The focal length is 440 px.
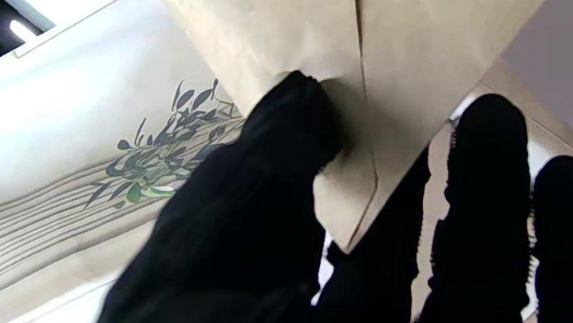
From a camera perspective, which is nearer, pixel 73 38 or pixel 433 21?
pixel 433 21

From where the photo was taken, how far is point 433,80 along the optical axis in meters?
0.112

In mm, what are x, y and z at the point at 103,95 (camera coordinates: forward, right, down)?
(978, -380, -142)

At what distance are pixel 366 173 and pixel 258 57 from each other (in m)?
0.056

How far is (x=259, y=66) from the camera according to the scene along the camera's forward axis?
0.147m

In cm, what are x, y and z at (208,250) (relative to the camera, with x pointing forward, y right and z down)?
(7.2, -1.2, 1.4)

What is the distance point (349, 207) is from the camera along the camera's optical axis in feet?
0.410

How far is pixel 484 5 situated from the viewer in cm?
10.5

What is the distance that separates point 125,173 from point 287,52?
27.87 inches

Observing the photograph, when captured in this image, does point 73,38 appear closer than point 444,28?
No

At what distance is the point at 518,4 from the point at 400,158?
0.166 ft

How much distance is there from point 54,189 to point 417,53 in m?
0.827

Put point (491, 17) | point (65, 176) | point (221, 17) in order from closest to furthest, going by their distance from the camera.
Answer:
point (491, 17) → point (221, 17) → point (65, 176)

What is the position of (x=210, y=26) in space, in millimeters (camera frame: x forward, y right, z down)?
(163, -27, -50)

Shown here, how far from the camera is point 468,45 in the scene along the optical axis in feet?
0.352

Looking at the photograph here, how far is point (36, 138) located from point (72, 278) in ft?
1.422

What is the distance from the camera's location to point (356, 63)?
124 millimetres

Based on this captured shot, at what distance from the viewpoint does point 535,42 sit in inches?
17.02

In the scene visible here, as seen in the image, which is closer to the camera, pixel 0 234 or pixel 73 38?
pixel 0 234

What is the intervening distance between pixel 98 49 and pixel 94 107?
18.6 centimetres

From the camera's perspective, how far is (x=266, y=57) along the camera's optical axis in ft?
0.473

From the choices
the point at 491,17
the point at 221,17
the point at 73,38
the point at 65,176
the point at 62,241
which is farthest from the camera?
the point at 73,38

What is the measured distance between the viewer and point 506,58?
20.55 inches
